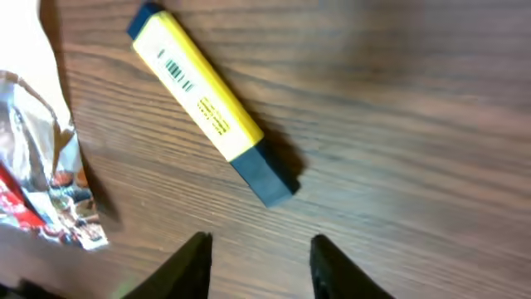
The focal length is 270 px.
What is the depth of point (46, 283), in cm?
38.0
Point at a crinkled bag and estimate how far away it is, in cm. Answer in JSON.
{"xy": [41, 166], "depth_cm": 19.0}
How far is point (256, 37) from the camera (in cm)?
12.2
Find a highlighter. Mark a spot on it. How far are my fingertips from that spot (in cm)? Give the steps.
Where the fingertips would meet: at (262, 247), depth ≈ 9.5 cm
Highlighter: at (199, 99), depth ≈ 13.2 cm
Forward = object depth - fingertip depth = 13.2 - 9.5 = 3.7 cm
Right of the fingertips ≈ -3.1 cm
Down from the fingertips ≈ -5.9 cm
Straight-line distance = √(forward² + right² + down²) = √(3.7² + (-3.1)² + (-5.9)²) = 7.6 cm
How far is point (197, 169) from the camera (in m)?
0.175
